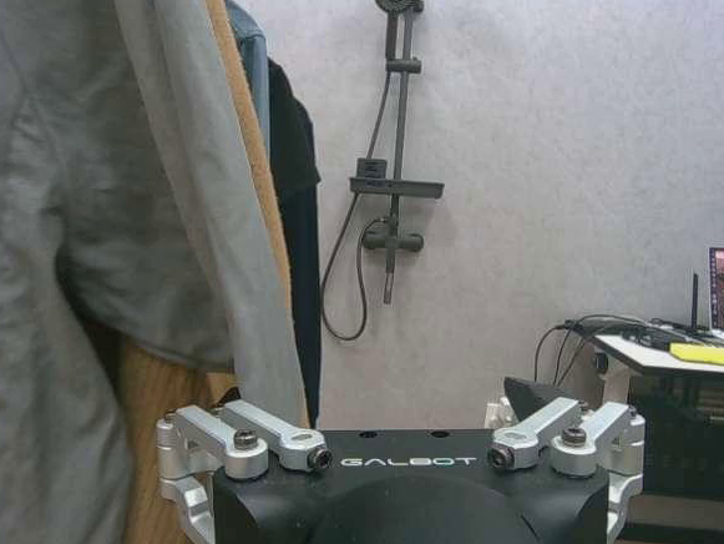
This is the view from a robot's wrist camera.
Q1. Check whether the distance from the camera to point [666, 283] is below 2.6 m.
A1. Yep

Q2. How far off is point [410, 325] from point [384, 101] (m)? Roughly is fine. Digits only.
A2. 0.7

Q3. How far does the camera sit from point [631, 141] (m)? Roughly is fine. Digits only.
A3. 1.5

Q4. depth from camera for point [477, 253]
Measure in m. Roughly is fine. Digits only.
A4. 1.6

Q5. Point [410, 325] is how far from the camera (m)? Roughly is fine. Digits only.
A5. 1.6

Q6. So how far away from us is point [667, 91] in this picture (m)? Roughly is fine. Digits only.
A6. 1.5

